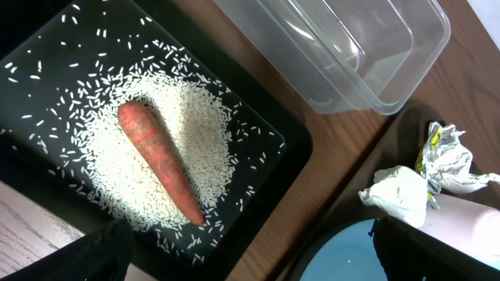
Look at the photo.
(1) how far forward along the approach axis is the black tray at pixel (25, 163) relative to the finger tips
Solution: around 10.7 cm
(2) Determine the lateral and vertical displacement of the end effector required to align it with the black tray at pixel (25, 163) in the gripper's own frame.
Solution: left 18.7 cm and down 3.6 cm
